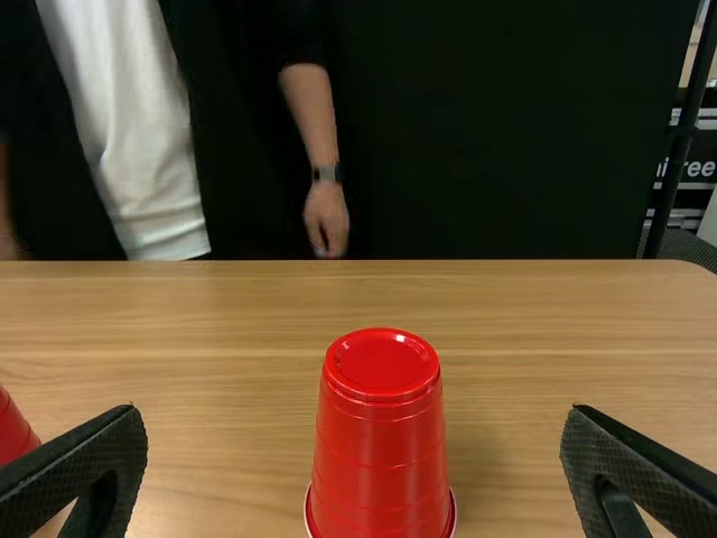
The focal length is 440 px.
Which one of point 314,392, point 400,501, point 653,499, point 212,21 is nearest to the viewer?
point 653,499

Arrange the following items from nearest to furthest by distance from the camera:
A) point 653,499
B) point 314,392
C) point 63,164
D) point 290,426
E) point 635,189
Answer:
1. point 653,499
2. point 290,426
3. point 314,392
4. point 63,164
5. point 635,189

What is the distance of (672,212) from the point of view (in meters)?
2.099

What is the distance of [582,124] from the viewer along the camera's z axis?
2.624 feet

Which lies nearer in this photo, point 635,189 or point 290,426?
point 290,426

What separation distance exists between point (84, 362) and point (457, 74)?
0.701 meters

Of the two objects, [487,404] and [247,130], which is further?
[247,130]

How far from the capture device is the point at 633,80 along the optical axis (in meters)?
0.776

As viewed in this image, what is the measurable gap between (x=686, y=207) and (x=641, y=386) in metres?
2.224

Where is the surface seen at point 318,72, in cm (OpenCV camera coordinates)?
(-4.9, -29.6, 64.5)

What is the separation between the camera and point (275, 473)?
302mm

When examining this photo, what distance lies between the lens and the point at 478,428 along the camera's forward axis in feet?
1.102

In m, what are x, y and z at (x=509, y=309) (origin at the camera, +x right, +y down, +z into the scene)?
(0.182, 0.045, 0.502)

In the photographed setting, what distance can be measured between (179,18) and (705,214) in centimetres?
241.7

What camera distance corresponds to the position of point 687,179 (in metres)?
2.037

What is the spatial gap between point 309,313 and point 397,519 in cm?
30.0

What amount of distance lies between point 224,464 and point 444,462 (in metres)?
0.161

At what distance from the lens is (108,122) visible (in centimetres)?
61.0

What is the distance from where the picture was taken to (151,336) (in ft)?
1.522

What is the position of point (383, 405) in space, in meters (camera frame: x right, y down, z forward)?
(0.015, 0.064, 0.207)

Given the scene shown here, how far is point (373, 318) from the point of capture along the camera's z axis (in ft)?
1.604

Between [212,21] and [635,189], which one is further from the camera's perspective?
[635,189]

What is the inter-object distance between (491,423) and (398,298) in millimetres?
217
